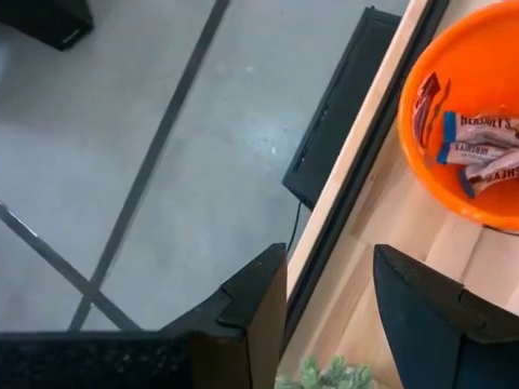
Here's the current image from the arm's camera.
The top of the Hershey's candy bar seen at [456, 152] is 2.6 centimetres above the table.
